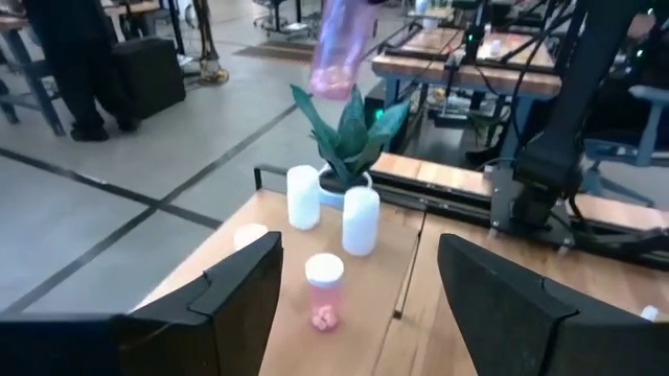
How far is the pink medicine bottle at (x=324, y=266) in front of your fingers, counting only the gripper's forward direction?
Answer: 10.8 cm
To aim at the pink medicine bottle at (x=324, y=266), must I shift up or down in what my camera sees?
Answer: Down
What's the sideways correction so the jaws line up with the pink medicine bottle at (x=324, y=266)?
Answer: Left: 1.9 cm
